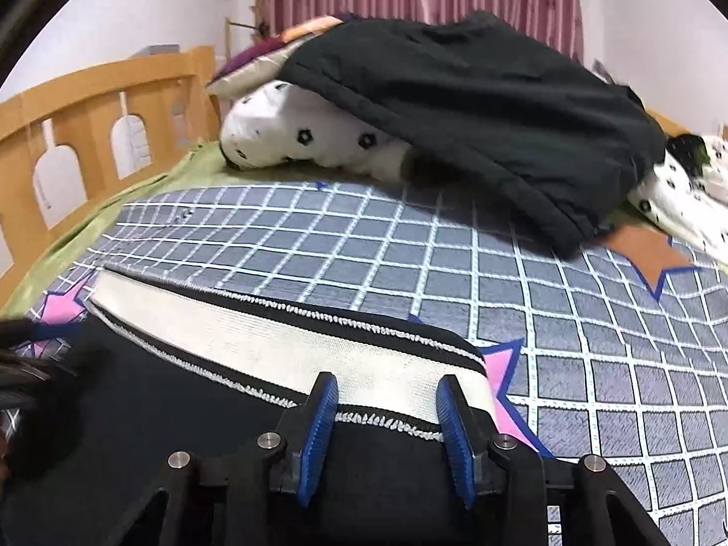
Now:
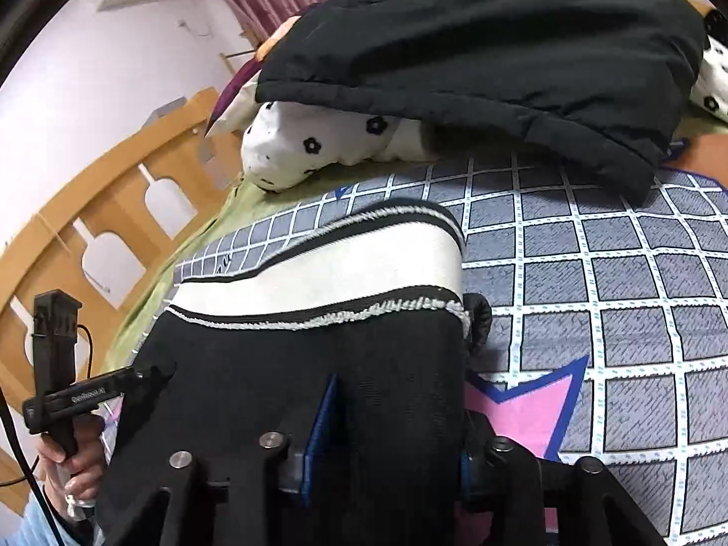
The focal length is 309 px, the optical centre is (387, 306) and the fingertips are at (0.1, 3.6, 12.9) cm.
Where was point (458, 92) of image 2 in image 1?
[460, 140]
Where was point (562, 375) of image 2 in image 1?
[506, 348]
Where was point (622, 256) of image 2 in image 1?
[550, 286]
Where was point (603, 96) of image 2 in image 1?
[565, 180]
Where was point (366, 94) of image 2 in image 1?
[386, 114]
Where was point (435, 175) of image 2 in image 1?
[409, 199]
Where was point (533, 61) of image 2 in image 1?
[523, 139]
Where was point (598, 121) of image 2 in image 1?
[554, 194]
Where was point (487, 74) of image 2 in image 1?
[487, 135]
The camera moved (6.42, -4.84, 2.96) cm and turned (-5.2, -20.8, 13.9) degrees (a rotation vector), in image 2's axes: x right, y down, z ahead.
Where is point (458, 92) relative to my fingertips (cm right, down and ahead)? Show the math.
Match in image 1: (460, 140)
Lens distortion: too large to triangulate
Depth by eye ≈ 19.2 cm
Right of the camera ≈ 5.5 cm
Down from the camera ≈ -16.6 cm
From the fingertips = (right, down, depth) − fingertips = (5.5, -16.6, 19.2) − (0.1, 3.6, 12.9) = (5.4, -20.2, 6.3) cm
Between the fingers? no
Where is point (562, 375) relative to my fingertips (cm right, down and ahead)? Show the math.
Match in image 1: (506, 348)
Lens distortion: too large to triangulate
Depth by eye ≈ 12.4 cm
Right of the camera ≈ 8.1 cm
Down from the camera ≈ 3.2 cm
From the fingertips = (right, down, depth) − fingertips = (8.1, 3.2, 12.4) − (0.1, 3.6, 12.9) = (8.0, -0.4, -0.5) cm
Between the fingers? no
